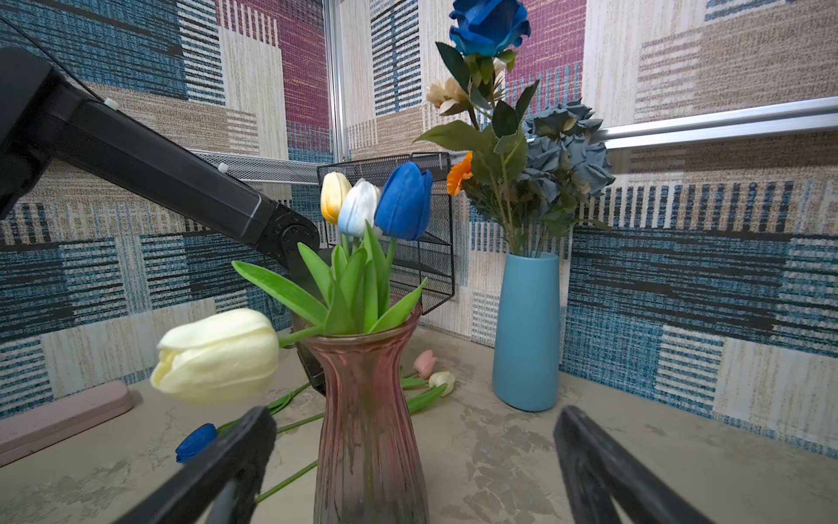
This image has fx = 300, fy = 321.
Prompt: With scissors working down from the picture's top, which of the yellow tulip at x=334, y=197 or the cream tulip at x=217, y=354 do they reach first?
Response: the yellow tulip

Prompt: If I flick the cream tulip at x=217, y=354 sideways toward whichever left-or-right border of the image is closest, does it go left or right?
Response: left

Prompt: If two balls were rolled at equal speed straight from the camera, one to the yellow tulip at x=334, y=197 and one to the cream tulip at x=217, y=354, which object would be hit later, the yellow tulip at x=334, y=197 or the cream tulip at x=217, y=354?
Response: the yellow tulip

